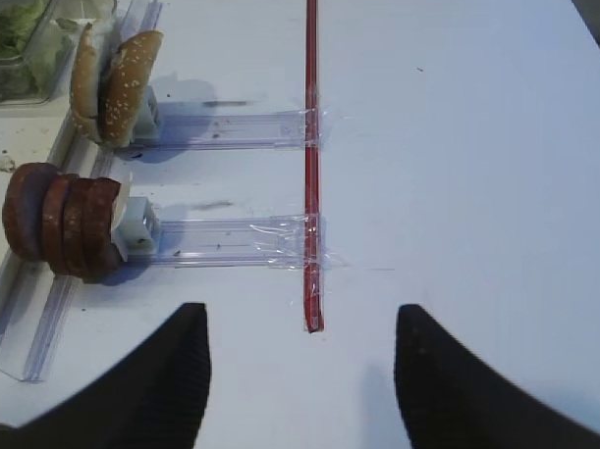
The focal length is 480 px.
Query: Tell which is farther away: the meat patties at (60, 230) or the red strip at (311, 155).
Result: the red strip
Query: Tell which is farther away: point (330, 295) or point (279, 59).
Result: point (279, 59)
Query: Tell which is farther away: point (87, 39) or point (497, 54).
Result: point (497, 54)
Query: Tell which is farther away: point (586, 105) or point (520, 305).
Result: point (586, 105)
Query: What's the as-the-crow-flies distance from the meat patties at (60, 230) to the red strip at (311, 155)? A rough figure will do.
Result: 19 cm
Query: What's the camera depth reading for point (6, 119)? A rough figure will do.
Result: 41 cm
